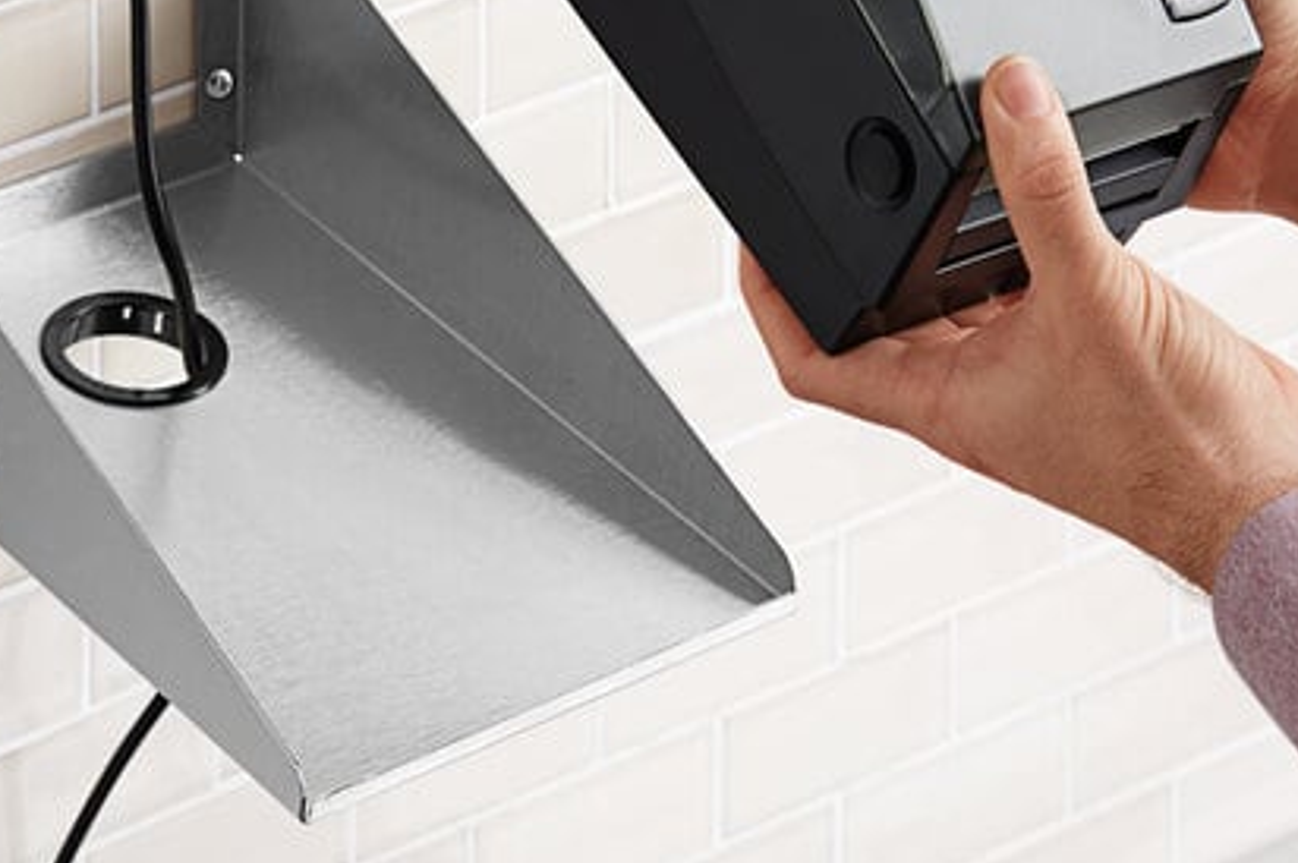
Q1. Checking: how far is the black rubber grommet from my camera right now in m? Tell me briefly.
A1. Estimated at 2.00m.

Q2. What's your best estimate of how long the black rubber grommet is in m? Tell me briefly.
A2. I'd guess 0.07m.

